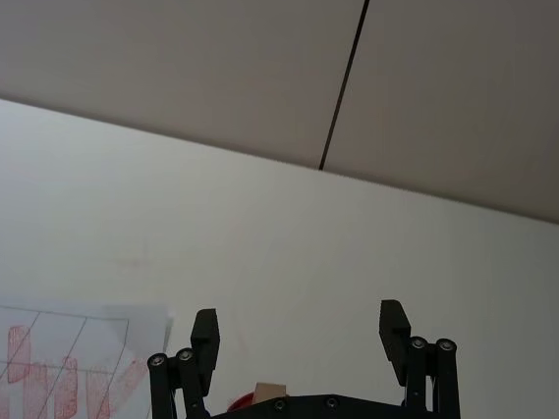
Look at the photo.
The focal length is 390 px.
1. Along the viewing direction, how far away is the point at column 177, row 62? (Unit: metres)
around 0.40 m
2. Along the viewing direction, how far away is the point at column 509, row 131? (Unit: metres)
around 0.39 m
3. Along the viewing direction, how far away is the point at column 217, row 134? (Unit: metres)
around 0.45 m
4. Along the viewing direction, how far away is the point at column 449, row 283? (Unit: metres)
around 0.35 m
